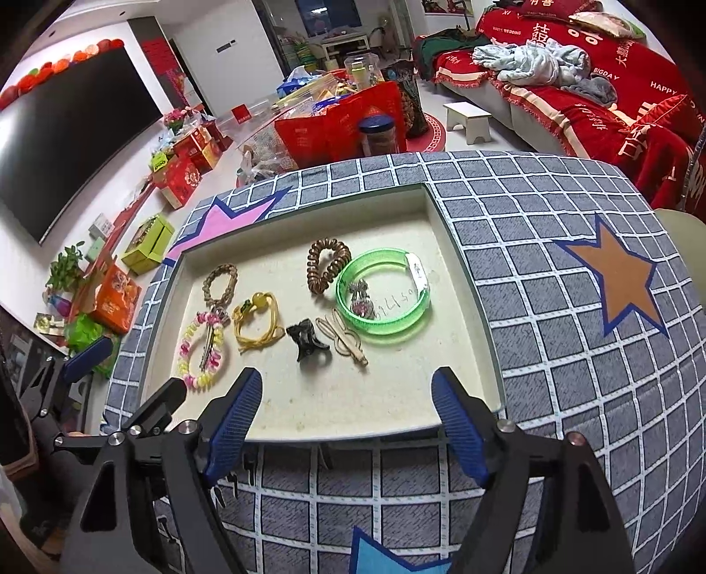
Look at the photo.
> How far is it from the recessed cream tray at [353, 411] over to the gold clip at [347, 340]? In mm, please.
52 mm
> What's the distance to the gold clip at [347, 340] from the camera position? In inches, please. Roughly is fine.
8 in
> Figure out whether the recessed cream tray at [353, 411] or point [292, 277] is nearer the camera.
the recessed cream tray at [353, 411]
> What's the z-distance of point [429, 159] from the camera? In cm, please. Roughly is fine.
31 cm
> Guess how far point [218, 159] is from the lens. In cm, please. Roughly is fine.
214 cm
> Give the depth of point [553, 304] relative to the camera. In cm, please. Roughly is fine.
17 cm
